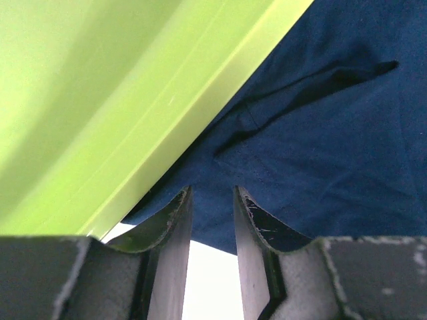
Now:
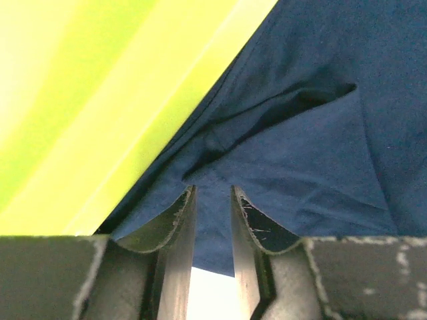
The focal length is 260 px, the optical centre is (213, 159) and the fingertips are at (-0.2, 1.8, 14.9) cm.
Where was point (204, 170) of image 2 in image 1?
[237, 147]
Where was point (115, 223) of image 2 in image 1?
[146, 200]
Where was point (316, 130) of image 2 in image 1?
[350, 110]
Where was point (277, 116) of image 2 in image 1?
[313, 95]
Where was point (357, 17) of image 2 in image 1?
out of view
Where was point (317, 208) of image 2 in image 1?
[344, 193]
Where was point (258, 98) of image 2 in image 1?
[294, 76]
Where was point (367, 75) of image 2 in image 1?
[405, 54]
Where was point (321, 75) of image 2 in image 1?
[359, 54]
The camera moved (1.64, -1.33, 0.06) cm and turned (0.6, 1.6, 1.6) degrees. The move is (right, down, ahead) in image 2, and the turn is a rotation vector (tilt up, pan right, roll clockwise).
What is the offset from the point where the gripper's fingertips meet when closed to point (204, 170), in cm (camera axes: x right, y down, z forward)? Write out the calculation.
Same point in image 1: (237, 147)
Lens distortion: small
With the camera's turn undone = (237, 147) rotated by (-0.6, -1.6, -1.6) degrees = (229, 149)
Parallax in x = 229 - 204 = 25 px
Pixels from centre = 229 - 213 = 16 px
Depth = (focal length × move right - pixels from centre × move ahead) / parallax = (260 × 1.64 - 16 × 0.06) / 25 = (426.4 - 0.96) / 25 = 425.44 / 25 = 17.0 cm
Right of the camera = (x - centre x) × depth / focal length = (204 - 213) × 17.0 / 260 = -0.6 cm
Down from the camera = (y - centre y) × depth / focal length = (170 - 159) × 17.0 / 260 = 0.7 cm
Offset = (right, down, depth) - fingertips = (-0.6, 0.7, 17.0) - (-0.2, 1.8, 14.9) = (-0.4, -1.1, 2.1) cm
Between the fingers? no
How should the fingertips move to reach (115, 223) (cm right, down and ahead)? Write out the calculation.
Same point in image 1: (146, 200)
Lens distortion: small
With the camera's turn undone = (146, 200) rotated by (-0.6, -1.6, -1.6) degrees = (139, 205)
Parallax in x = 139 - 115 = 24 px
Pixels from centre = 139 - 213 = -74 px
Depth = (focal length × move right - pixels from centre × move ahead) / parallax = (260 × 1.64 - (-74) × 0.06) / 24 = (426.4 - (-4.44)) / 24 = 430.84 / 24 = 18.0 cm
Right of the camera = (x - centre x) × depth / focal length = (115 - 213) × 18.0 / 260 = -6.8 cm
Down from the camera = (y - centre y) × depth / focal length = (223 - 159) × 18.0 / 260 = 4.4 cm
Offset = (right, down, depth) - fingertips = (-6.8, 4.4, 18.0) - (-0.2, 1.8, 14.9) = (-6.6, 2.6, 3.1) cm
Between the fingers? no
